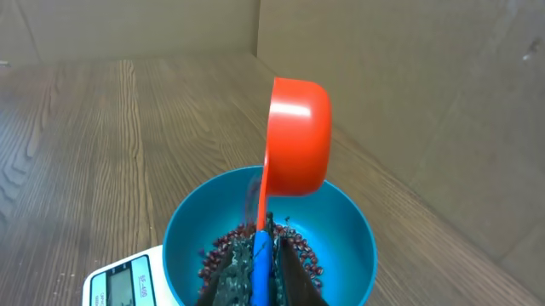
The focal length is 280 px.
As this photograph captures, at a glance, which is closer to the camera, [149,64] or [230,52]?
[149,64]

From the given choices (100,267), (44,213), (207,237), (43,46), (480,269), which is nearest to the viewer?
(207,237)

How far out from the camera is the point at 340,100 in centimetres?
56.3

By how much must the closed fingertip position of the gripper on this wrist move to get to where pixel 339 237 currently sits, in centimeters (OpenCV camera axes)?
(6.7, 4.8, 17.2)

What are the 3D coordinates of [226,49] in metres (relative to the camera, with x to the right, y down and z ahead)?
(-0.148, -0.347, 0.937)

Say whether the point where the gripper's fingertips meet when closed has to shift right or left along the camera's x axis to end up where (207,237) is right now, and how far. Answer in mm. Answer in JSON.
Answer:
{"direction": "left", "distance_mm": 61}

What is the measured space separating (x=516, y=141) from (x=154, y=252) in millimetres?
409

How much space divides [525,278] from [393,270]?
0.146m

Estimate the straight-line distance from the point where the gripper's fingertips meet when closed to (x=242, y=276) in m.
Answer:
0.031

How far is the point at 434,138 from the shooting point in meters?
0.386

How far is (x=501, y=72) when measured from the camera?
30.0cm

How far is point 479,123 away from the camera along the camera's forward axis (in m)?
0.330

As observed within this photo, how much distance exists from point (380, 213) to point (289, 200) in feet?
0.538

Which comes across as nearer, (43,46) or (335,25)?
(335,25)

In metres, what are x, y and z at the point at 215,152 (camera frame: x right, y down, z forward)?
(-0.096, 0.001, 0.479)

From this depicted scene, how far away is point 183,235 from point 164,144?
0.282 m

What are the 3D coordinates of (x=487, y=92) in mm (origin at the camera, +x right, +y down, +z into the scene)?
(250, -69, 316)

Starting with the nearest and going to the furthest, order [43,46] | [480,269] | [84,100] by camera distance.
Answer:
1. [480,269]
2. [84,100]
3. [43,46]

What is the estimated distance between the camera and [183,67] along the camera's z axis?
2.635ft

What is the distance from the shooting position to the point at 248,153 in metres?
0.483

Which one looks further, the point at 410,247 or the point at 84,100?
the point at 84,100

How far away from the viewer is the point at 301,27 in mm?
652

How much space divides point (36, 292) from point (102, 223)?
8.9 cm

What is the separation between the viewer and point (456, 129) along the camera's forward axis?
35.7cm

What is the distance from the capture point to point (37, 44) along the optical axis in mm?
731

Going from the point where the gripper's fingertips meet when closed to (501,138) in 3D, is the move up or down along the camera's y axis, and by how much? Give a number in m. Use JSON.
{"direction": "up", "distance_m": 0.050}

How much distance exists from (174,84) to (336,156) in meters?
0.455
